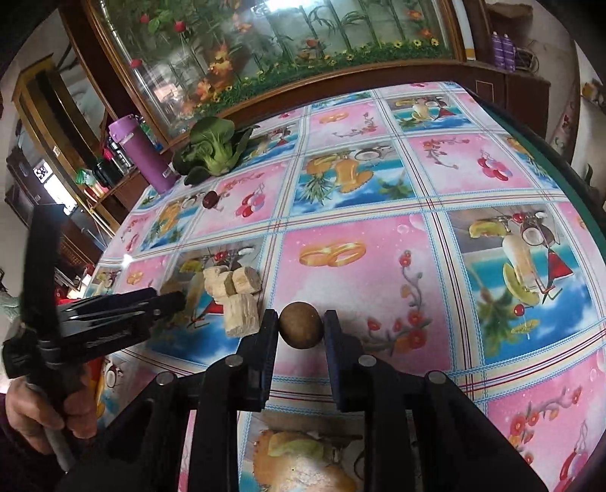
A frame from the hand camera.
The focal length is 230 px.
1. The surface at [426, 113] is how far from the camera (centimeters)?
I'd estimate 28.1 cm.
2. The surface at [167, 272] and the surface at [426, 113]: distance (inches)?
Straight line: 17.3 in.
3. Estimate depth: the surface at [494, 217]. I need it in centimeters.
Around 14.4 cm.
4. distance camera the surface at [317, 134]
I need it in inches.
13.4 in.
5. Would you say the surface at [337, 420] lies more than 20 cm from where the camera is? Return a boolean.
false
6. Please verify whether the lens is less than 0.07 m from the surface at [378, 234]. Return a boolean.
false
